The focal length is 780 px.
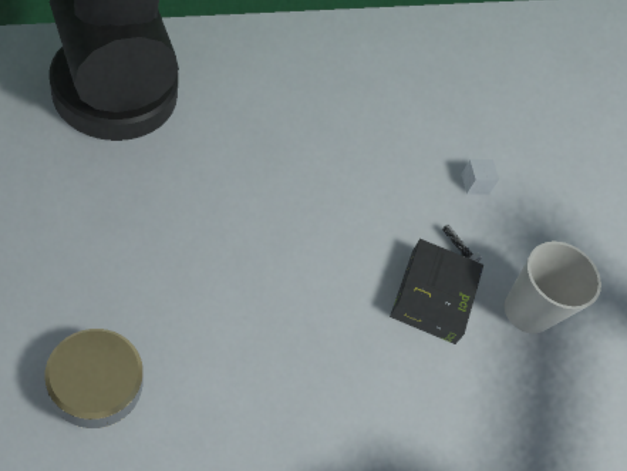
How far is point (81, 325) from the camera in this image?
2.394 ft

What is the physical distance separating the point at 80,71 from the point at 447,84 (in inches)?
18.15

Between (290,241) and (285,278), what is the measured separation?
0.045m

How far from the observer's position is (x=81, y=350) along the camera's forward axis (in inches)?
26.79

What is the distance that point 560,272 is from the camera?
81.4 centimetres

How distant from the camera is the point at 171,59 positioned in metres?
0.784

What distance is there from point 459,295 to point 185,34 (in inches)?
17.94

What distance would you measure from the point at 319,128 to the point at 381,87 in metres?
0.109

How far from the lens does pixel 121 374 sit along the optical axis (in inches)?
26.63

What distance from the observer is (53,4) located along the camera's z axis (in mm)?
799

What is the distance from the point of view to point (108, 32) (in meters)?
0.739

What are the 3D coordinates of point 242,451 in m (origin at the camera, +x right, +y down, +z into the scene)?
(-0.064, 0.196, 0.698)

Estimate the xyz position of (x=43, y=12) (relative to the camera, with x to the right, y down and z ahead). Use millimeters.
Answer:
(-367, -303, 1050)

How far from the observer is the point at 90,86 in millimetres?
772

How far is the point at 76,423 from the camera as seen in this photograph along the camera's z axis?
670 millimetres

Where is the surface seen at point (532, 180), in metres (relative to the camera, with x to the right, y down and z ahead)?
(0.257, -0.065, 0.935)
